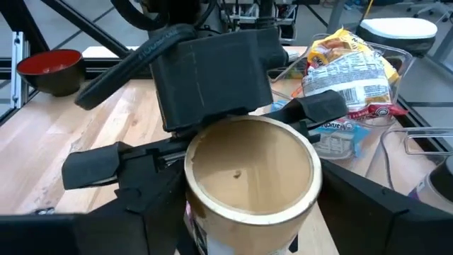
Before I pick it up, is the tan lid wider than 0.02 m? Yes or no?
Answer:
yes
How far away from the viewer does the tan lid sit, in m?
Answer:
0.103
